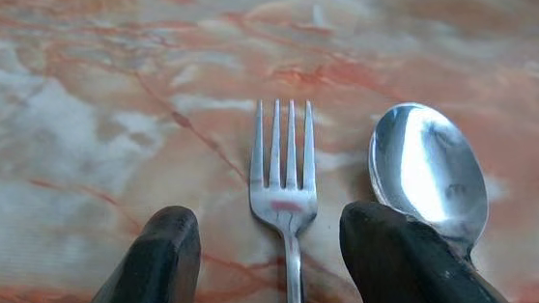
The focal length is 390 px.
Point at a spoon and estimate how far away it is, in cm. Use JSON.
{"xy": [428, 169], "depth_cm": 13.4}
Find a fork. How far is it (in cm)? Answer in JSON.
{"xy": [287, 189], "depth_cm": 14.0}
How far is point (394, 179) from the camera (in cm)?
13.4
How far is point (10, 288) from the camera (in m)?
0.12
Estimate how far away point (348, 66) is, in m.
0.21
